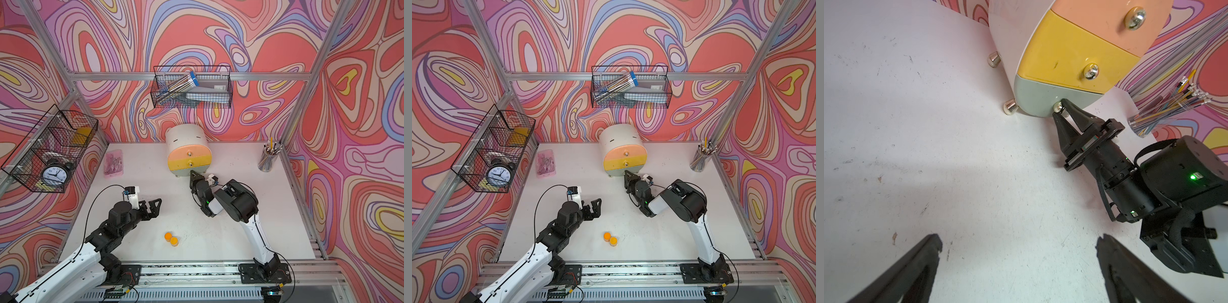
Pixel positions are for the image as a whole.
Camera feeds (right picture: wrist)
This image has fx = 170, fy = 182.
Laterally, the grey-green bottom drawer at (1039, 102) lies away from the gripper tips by 39 mm right.
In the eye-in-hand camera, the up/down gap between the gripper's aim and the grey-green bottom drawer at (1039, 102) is 21 mm up.
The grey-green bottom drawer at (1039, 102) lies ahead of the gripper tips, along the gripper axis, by 237 mm.
